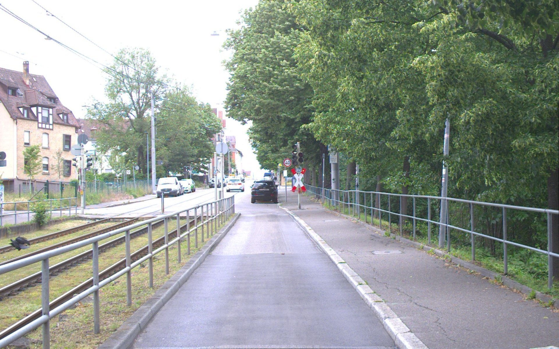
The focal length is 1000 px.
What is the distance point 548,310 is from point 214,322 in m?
3.41

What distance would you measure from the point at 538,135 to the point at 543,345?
166 inches

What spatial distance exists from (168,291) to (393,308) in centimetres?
311

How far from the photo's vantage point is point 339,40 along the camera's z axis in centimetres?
1496

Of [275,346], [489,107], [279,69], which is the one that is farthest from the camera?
[279,69]

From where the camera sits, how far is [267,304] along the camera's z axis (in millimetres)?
11838

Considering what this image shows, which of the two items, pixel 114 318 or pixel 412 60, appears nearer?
pixel 114 318

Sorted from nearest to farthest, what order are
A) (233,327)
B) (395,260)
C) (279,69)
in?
(233,327) < (395,260) < (279,69)

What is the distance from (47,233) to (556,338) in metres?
32.9

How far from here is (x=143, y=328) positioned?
9388 millimetres

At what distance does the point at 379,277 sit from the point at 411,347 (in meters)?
5.85

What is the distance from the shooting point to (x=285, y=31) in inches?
1668

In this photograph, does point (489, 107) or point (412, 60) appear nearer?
point (489, 107)

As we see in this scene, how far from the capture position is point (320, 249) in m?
21.9

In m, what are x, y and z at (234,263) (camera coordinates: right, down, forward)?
(-0.77, 1.66, 18.03)

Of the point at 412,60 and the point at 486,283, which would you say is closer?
the point at 486,283

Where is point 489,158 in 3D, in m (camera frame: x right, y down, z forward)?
(2.99, -0.17, 14.07)

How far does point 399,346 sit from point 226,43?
5425 centimetres

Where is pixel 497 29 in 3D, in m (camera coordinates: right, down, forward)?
(1.49, -0.95, 6.75)

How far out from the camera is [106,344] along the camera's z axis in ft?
28.2

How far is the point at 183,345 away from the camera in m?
9.06

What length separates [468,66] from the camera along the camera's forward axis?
1180 cm

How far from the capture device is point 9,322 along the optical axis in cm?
1655
